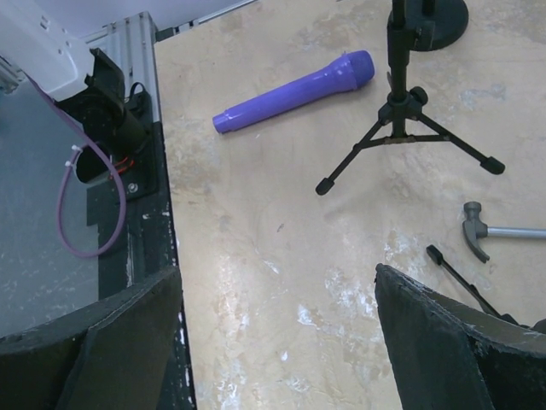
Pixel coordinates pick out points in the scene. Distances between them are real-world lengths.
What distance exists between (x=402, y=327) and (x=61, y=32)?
0.470 metres

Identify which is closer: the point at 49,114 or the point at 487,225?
the point at 487,225

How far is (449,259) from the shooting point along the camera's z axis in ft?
1.290

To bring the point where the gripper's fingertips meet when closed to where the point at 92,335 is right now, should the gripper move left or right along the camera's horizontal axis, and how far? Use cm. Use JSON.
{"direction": "left", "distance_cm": 4.0}

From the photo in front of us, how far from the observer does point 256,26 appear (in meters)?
0.634

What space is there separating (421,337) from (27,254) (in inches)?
23.64

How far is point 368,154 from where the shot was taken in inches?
18.59

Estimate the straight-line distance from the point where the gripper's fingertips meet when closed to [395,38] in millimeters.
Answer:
247

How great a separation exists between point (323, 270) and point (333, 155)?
0.153m

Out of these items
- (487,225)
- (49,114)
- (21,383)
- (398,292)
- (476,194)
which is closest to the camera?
(21,383)

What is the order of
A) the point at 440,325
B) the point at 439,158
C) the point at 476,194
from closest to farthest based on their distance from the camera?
1. the point at 440,325
2. the point at 476,194
3. the point at 439,158

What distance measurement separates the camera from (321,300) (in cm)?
41.2

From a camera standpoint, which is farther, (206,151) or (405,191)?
(206,151)

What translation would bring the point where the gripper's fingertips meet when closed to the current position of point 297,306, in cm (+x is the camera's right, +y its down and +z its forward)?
(2.6, 8.6, 26.8)

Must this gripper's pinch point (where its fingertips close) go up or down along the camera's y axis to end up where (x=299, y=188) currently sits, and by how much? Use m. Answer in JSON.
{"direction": "up", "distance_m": 0.049}

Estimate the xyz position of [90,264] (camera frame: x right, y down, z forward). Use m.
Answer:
(-0.249, 0.081, 0.508)

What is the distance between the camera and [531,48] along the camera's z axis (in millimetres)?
474

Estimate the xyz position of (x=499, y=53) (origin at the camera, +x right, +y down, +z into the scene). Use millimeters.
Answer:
(302, -202, 484)

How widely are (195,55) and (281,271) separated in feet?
1.372

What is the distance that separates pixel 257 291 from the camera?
0.436m

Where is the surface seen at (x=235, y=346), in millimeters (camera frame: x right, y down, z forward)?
(-43, 159, 417)

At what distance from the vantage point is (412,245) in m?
0.410

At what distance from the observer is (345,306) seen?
0.402m

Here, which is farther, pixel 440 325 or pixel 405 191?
pixel 405 191

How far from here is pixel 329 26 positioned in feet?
1.926

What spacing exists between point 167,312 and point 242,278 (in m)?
0.324

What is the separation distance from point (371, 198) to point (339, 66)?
7.21 inches
